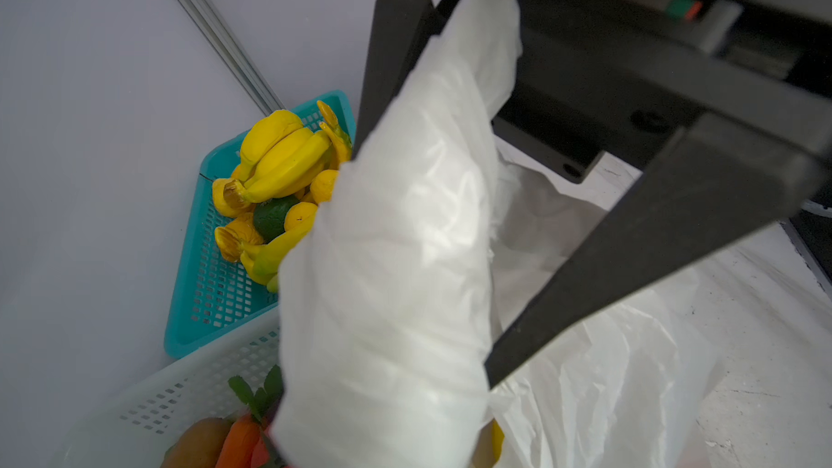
Using clock directions with 12 straight ahead, is the white lattice basket @ (108,459) nearer 3 o'clock or 9 o'clock for someone behind the camera facing the same way?
Answer:
9 o'clock
The white lattice basket @ (108,459) lands on which side, left or right, if the image is flipped side-to-side?
Answer:
right
